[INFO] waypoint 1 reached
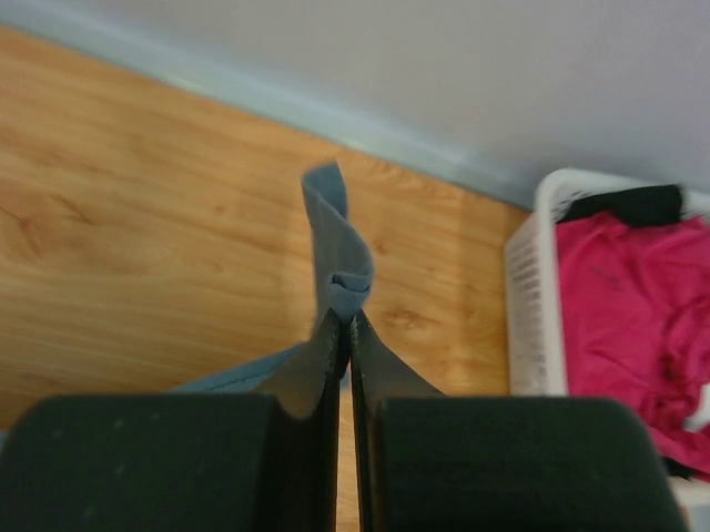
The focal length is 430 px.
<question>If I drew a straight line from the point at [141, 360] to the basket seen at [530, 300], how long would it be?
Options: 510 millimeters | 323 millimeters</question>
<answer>323 millimeters</answer>
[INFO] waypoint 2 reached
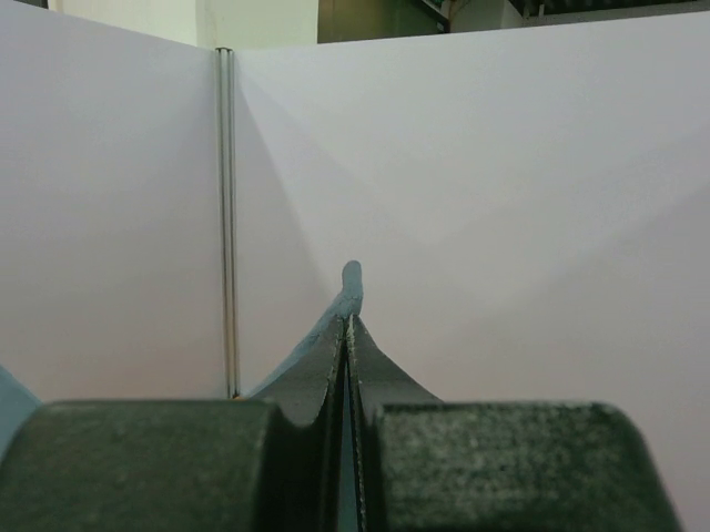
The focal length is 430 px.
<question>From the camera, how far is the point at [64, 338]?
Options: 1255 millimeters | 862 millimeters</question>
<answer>862 millimeters</answer>
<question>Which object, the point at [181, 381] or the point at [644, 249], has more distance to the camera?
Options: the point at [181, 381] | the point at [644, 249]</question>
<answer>the point at [181, 381]</answer>
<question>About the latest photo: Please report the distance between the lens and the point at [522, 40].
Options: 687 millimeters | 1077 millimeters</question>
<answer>687 millimeters</answer>
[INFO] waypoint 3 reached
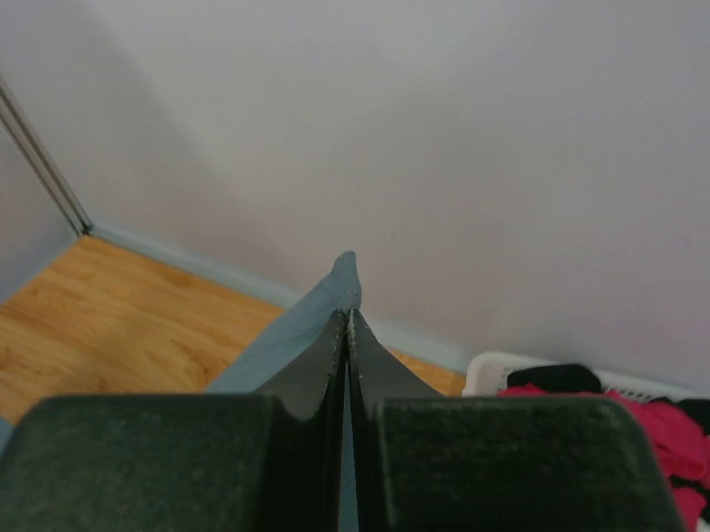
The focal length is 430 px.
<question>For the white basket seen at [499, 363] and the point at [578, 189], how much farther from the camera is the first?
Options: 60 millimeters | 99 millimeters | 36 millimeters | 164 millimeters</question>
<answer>164 millimeters</answer>
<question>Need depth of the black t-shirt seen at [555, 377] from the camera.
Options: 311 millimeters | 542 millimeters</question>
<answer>542 millimeters</answer>
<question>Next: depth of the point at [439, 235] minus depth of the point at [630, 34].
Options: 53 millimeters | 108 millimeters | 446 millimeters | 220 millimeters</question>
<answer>220 millimeters</answer>
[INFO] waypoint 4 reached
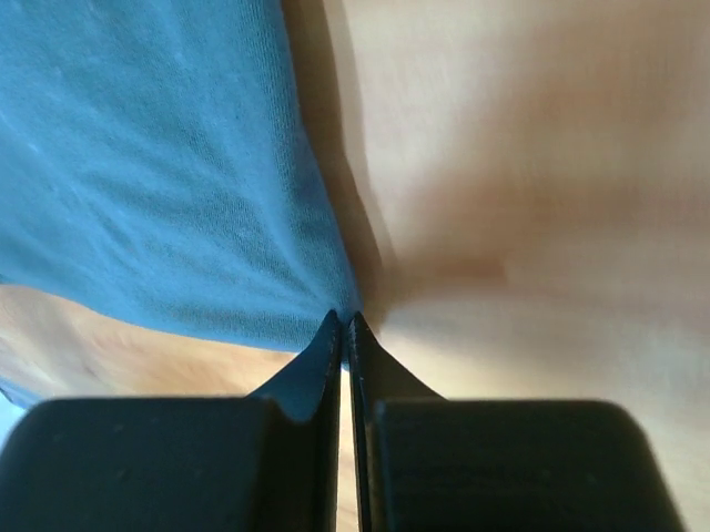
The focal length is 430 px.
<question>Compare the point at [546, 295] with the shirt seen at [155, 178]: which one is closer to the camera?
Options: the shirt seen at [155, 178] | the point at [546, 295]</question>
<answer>the point at [546, 295]</answer>
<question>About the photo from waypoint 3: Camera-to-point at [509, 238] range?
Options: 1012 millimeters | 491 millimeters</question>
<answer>491 millimeters</answer>
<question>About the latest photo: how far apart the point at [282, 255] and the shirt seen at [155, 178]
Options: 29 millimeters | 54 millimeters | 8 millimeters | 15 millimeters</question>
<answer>54 millimeters</answer>
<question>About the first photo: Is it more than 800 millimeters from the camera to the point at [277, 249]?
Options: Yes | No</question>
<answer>No</answer>
